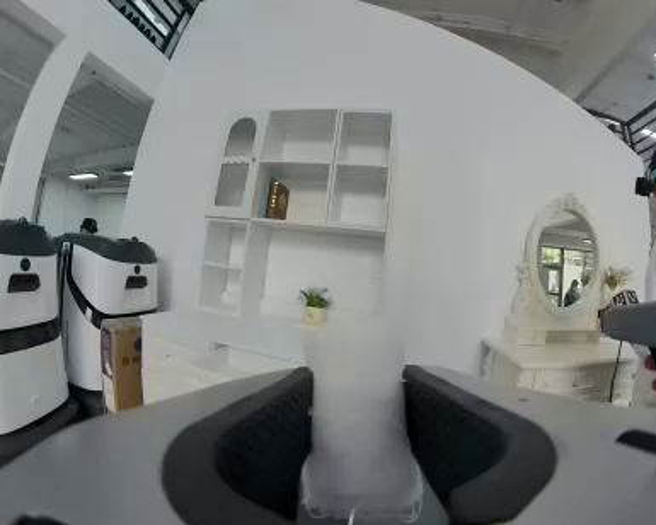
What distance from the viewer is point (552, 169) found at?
1.18 metres

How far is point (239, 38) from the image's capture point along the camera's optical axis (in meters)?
1.67

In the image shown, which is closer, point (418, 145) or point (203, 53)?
point (418, 145)

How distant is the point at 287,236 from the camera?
1.52 m

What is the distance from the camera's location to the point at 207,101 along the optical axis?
1692 millimetres

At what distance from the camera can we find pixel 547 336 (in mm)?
1058

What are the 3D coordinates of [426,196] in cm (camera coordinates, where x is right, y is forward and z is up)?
(55.4, 135.1, 37.0)

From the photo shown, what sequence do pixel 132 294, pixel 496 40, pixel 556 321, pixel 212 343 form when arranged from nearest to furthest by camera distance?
pixel 212 343
pixel 556 321
pixel 132 294
pixel 496 40

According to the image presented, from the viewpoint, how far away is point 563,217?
45.54 inches

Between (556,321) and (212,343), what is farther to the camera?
(556,321)

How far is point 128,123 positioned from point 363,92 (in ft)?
8.86

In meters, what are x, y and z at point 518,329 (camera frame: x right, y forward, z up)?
(0.961, 1.093, -0.361)

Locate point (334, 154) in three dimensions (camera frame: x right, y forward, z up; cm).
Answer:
(2.8, 121.4, 53.8)

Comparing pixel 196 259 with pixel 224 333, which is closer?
pixel 224 333

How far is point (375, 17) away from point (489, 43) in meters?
2.54

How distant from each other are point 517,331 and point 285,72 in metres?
2.19

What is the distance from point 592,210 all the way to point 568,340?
2.736 feet

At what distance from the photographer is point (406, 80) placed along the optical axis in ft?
4.54

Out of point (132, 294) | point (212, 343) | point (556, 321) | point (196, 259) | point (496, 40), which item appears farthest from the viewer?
point (496, 40)

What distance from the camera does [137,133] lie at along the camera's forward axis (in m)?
2.61

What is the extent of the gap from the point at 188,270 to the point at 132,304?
43.4 centimetres

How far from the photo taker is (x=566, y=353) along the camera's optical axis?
0.91 metres

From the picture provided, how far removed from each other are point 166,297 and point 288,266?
3.181 ft
